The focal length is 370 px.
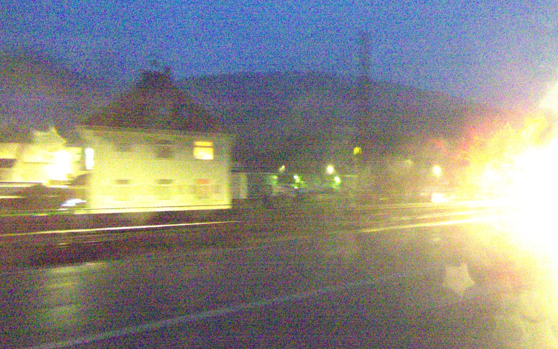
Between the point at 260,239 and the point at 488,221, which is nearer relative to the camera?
the point at 260,239

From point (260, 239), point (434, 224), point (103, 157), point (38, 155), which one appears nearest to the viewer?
point (260, 239)

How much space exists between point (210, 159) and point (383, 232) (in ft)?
94.5

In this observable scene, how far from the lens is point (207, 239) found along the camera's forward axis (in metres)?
9.30

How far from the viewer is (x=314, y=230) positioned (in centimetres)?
1102

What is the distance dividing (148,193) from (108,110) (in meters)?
7.72

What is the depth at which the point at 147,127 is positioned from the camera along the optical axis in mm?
34158

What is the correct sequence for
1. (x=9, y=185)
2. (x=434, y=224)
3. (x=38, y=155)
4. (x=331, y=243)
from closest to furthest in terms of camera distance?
(x=331, y=243)
(x=434, y=224)
(x=9, y=185)
(x=38, y=155)

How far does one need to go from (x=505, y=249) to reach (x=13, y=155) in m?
64.2

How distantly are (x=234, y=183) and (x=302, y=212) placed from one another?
29.6 meters

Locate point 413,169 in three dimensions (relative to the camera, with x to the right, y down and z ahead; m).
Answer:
(26.32, -0.90, 70.35)

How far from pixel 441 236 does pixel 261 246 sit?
4738 millimetres

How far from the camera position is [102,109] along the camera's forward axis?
3368 cm

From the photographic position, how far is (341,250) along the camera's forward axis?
7.74 m

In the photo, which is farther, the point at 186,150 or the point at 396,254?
the point at 186,150

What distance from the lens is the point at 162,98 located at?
3739 centimetres

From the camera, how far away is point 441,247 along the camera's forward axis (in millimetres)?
7779

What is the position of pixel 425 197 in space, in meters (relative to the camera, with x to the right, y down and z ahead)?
(5.87, 0.89, 14.36)

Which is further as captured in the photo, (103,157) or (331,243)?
(103,157)

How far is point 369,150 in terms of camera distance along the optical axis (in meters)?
20.9

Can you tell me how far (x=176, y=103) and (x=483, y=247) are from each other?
34.1 meters

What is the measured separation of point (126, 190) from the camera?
3420 cm

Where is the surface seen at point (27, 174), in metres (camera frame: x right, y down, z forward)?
(-36.35, 0.01, 57.25)
